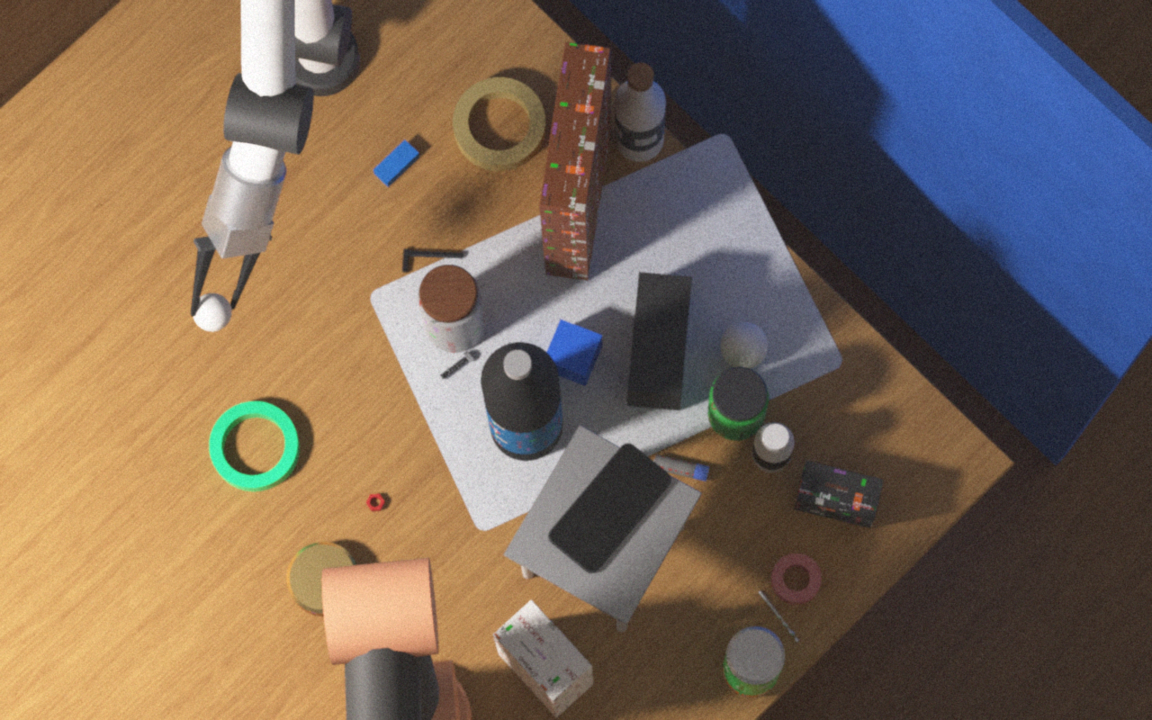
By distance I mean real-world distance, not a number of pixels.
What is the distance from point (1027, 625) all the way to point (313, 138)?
127.9 centimetres

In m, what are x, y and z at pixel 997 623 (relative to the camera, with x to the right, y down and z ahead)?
(0.599, 0.374, 4.014)

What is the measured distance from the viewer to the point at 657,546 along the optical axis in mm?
3177

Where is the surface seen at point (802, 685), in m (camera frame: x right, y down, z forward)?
(0.320, 0.460, 3.997)

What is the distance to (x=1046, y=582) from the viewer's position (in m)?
4.027

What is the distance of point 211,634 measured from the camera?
333.5cm

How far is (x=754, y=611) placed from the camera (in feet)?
10.931

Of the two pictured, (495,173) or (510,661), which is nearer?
(510,661)

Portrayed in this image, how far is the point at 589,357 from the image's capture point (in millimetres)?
3353

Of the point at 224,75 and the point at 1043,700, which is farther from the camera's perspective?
the point at 1043,700

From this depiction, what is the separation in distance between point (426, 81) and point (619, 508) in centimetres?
64.7

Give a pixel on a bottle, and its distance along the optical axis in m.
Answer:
(772, 447), 3.281 m

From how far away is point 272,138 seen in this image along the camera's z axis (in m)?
2.908

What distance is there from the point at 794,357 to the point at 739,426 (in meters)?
0.152

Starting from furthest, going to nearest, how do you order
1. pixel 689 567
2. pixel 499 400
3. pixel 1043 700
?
pixel 1043 700
pixel 689 567
pixel 499 400

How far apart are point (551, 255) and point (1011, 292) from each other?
65.6 cm

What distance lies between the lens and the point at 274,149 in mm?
2937

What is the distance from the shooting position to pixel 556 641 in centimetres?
316.4
